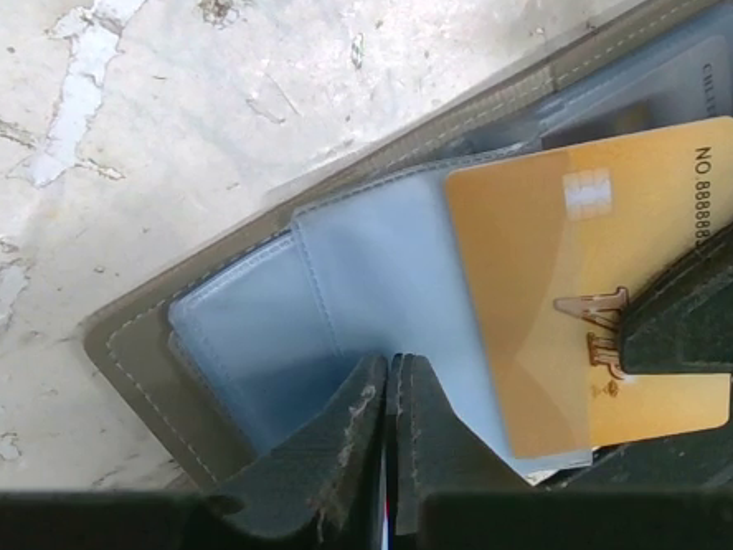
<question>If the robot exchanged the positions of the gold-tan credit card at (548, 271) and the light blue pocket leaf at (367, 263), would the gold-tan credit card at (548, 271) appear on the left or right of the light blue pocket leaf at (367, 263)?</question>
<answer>left</answer>
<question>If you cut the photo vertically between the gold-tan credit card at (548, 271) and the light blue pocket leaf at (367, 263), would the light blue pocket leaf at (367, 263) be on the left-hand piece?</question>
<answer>yes</answer>
